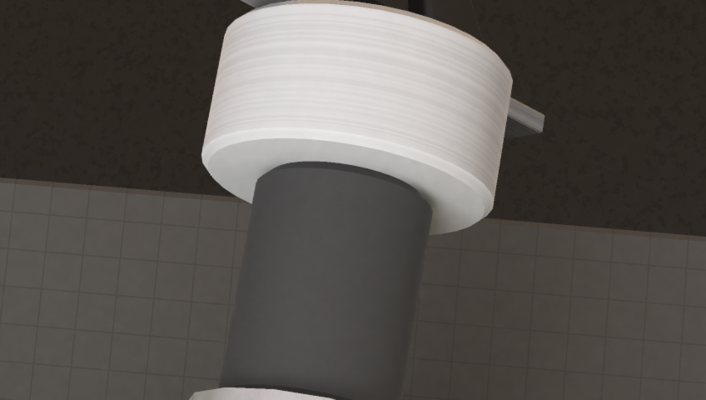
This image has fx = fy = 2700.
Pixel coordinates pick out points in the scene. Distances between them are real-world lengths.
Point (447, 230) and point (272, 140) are 3 inches apart.
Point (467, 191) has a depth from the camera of 28 inches.
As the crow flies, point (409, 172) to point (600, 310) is 6 inches.
